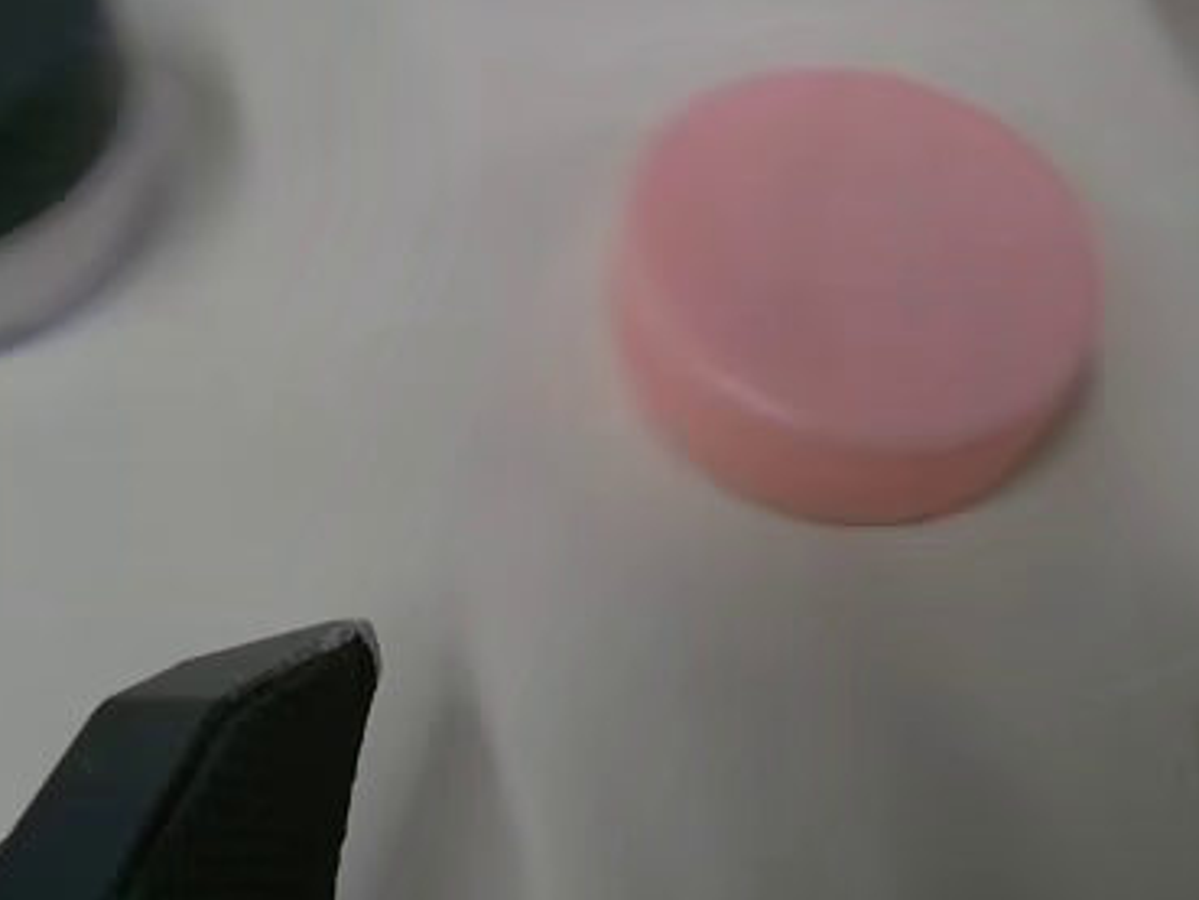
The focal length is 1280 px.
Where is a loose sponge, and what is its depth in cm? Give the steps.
Location: (862, 294)
Edge pixels: (612, 297), (1103, 297)
Apparent size = 1103 - 612 = 491 px
True size ~ 5.2 cm
Depth = focal length * true size / apparent size = 1280 * 5.2 / 491 = 13.6 cm
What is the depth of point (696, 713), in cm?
12.5
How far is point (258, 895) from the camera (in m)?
0.07
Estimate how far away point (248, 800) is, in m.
0.07
